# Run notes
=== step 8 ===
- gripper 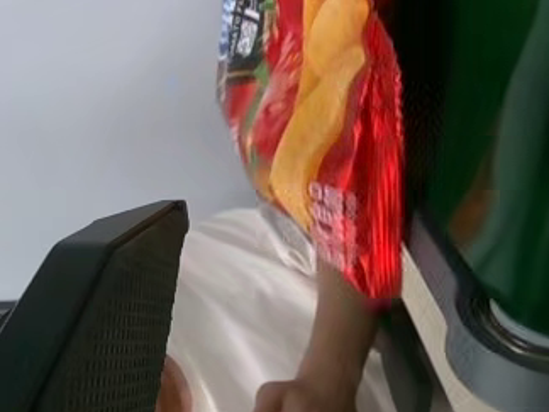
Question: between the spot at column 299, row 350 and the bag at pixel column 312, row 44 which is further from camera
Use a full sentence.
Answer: Out of the spot at column 299, row 350 and the bag at pixel column 312, row 44, the one further from the camera is the spot at column 299, row 350.

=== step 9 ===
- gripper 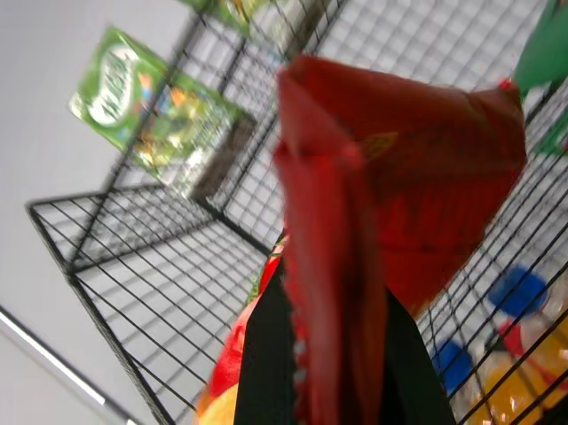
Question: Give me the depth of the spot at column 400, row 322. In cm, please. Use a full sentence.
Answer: Looking through the camera, the spot at column 400, row 322 is about 7.1 centimeters away.

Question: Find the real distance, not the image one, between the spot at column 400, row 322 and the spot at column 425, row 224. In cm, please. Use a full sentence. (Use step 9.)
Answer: Measured point to point, the spot at column 400, row 322 and the spot at column 425, row 224 are 3.9 centimeters apart.

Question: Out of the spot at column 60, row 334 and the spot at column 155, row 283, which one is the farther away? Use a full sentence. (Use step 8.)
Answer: Between the spot at column 60, row 334 and the spot at column 155, row 283, the one lying at greater depth is the spot at column 155, row 283.

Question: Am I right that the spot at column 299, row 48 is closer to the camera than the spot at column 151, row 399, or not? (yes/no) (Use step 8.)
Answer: No.

